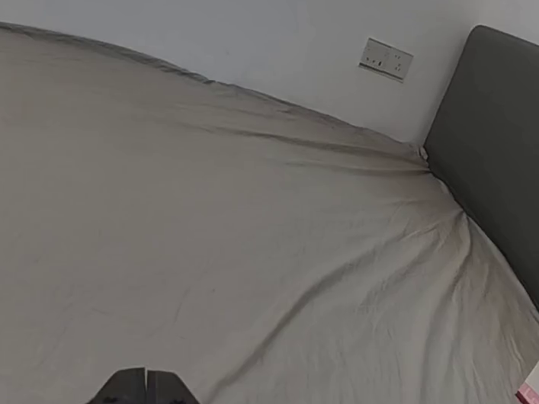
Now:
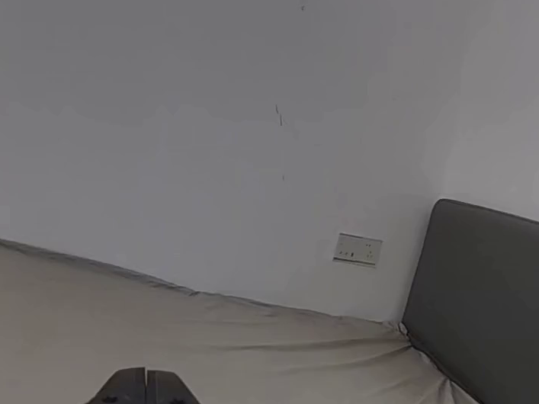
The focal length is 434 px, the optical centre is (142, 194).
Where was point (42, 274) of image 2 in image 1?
[47, 54]
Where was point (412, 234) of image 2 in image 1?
[445, 56]
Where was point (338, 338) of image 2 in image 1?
[356, 145]
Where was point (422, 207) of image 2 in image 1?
[458, 30]
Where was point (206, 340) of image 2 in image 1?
[216, 123]
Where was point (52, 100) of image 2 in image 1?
out of view
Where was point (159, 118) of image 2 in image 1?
out of view
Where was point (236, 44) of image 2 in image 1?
out of view
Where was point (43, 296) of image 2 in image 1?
[46, 73]
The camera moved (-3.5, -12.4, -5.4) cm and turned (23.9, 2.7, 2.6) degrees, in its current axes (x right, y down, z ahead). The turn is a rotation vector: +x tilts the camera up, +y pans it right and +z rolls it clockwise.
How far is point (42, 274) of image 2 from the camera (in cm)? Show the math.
In image 1: (47, 54)
Lens distortion: too large to triangulate
Depth by eye ≈ 136.1 cm
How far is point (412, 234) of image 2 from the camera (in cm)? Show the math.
In image 1: (445, 56)
Lens distortion: too large to triangulate
Depth by eye ≈ 140.8 cm
